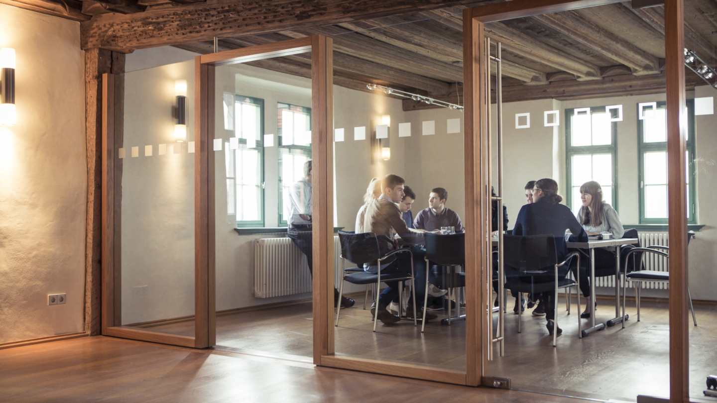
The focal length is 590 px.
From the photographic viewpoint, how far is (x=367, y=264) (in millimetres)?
4117

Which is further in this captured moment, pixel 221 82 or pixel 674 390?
pixel 221 82

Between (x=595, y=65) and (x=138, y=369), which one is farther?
(x=138, y=369)

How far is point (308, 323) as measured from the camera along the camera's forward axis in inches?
171

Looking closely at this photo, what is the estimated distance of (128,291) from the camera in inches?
212

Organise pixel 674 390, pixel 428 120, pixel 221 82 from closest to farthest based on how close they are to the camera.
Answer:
pixel 674 390 → pixel 428 120 → pixel 221 82

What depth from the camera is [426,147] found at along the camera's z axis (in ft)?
12.5

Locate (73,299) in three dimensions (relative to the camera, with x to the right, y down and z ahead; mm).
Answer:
(-2611, 896, 5371)

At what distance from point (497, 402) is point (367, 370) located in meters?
1.02

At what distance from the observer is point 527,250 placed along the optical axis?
356 centimetres

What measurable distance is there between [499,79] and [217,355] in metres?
2.89

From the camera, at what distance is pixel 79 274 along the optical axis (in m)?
5.41

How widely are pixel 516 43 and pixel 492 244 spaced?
49.3 inches

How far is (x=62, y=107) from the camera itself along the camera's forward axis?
533 centimetres

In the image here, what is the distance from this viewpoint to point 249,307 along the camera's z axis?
4.67 meters

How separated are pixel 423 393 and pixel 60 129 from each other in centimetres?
402

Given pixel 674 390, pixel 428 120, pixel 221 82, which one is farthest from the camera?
pixel 221 82

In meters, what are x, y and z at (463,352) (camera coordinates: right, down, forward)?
(0.65, 0.94, 3.64)

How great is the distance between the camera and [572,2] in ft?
11.1

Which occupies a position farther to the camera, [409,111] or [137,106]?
[137,106]

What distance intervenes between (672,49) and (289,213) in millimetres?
2694

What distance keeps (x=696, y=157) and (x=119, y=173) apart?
4651 millimetres

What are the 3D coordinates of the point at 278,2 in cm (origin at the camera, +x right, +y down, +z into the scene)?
(-62, -154, 455)
